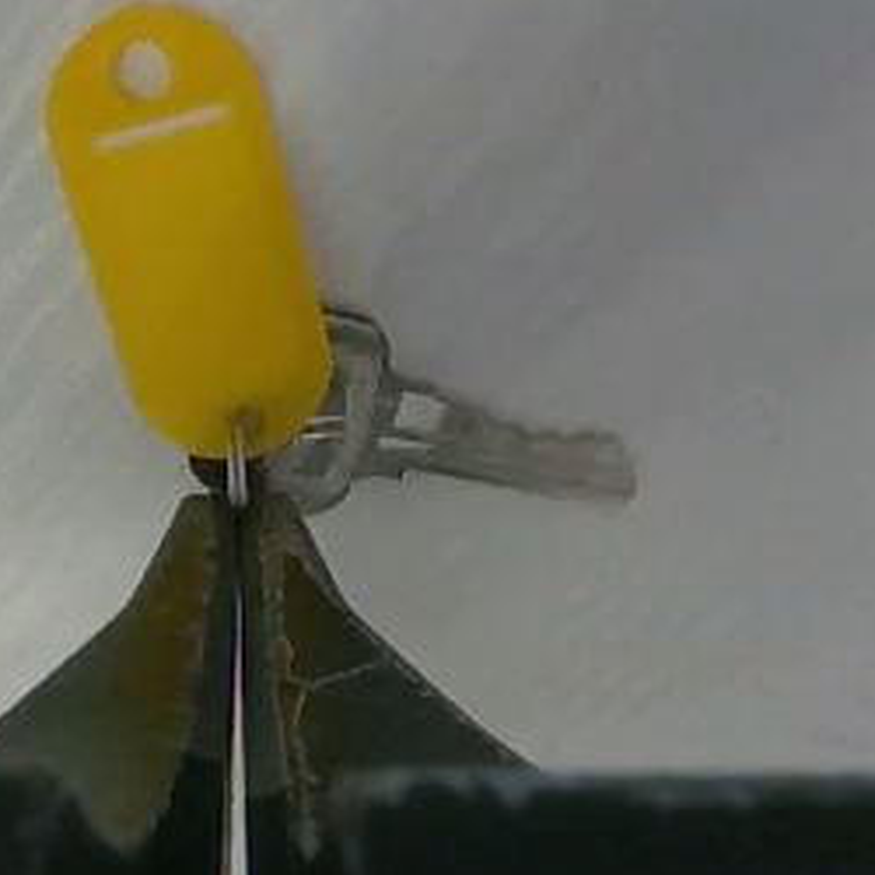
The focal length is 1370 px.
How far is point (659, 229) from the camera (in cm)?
14.9
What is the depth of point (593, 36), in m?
0.140
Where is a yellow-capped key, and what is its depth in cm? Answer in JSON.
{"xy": [162, 124], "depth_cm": 13.3}
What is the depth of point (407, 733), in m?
0.082
